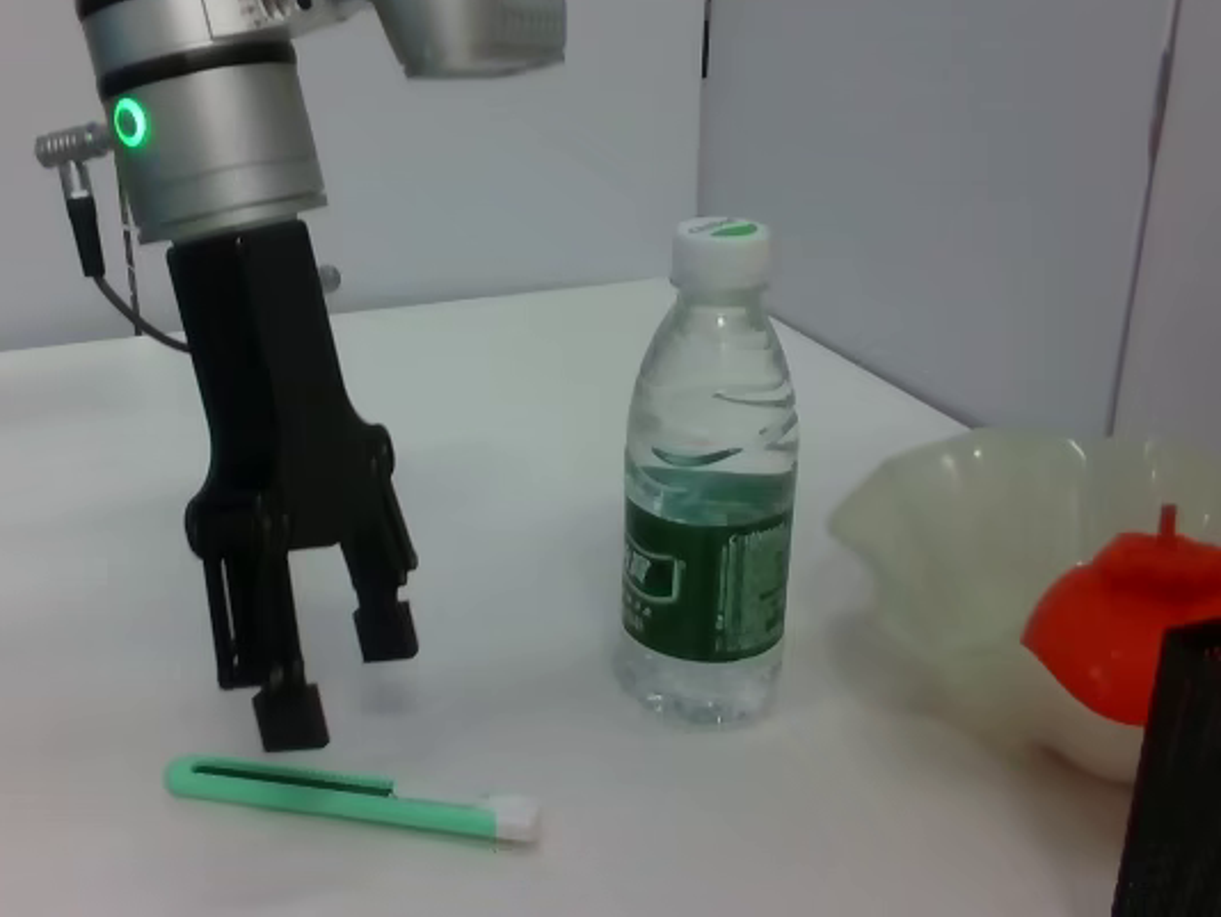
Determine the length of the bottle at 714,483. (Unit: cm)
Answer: It's 18.1 cm long.
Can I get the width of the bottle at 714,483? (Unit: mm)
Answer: The bottle at 714,483: about 59 mm.
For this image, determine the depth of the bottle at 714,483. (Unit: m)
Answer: Roughly 0.468 m from the viewpoint.
